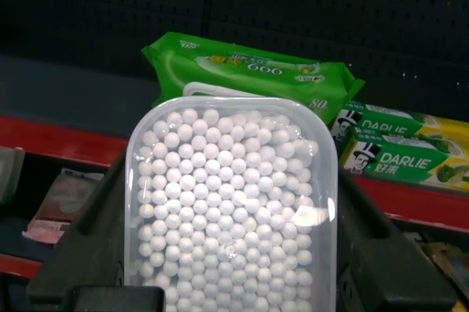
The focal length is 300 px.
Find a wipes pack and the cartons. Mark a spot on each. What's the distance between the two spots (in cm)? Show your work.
Wipes pack: at (254, 67), depth ≈ 29.3 cm
Cartons: at (418, 153), depth ≈ 33.2 cm
Difference across the image ≈ 20.6 cm
Depth difference = 33.2 − 29.3 = 3.9 cm
Distance = √(difference across the image² + depth difference²) = √(20.6² + 3.9²) = 21.0 cm
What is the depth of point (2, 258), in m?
0.668
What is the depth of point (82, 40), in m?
0.551
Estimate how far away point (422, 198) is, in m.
0.353
